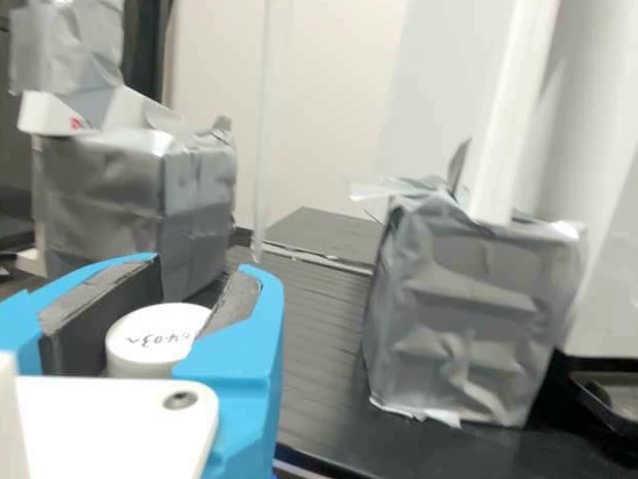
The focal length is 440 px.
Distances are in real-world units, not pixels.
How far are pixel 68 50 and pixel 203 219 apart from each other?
0.422 ft

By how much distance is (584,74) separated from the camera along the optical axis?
0.863 ft

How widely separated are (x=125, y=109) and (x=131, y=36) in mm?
702

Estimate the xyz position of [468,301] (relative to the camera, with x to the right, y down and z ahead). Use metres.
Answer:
(0.080, 0.033, 0.236)

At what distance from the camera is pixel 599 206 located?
247mm

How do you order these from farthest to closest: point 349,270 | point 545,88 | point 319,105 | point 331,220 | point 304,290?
1. point 319,105
2. point 331,220
3. point 349,270
4. point 304,290
5. point 545,88

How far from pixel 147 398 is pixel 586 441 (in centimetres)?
26.9

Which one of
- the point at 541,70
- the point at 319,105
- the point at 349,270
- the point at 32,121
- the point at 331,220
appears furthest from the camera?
the point at 319,105

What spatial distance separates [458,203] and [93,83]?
0.236m

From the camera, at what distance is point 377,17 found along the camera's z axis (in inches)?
31.83

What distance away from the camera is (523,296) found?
23.4 centimetres

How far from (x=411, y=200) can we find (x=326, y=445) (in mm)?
132

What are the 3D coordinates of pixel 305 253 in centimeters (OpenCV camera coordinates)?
(-1.4, 1.5, 46.6)

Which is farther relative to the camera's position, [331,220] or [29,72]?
[331,220]

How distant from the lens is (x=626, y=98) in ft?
0.773

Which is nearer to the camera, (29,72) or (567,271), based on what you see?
(567,271)

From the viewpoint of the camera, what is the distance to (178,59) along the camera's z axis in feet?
3.073

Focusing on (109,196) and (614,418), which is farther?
(109,196)

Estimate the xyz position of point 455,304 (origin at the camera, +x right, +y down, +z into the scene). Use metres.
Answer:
(0.073, 0.035, 0.237)

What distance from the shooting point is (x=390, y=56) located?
0.815 m

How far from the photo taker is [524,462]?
22.8 centimetres

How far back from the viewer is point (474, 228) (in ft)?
0.739

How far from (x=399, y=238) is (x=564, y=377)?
0.135 meters
